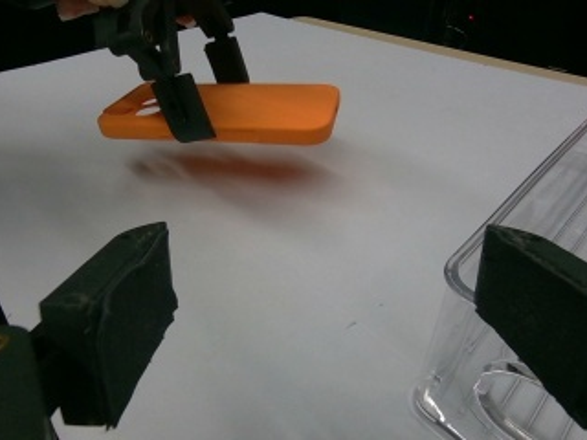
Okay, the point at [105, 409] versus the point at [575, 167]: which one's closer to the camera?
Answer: point at [105, 409]
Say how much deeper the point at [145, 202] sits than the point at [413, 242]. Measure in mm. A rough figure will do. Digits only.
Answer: 38
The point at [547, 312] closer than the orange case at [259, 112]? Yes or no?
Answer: yes
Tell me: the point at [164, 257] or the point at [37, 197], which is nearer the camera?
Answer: point at [164, 257]
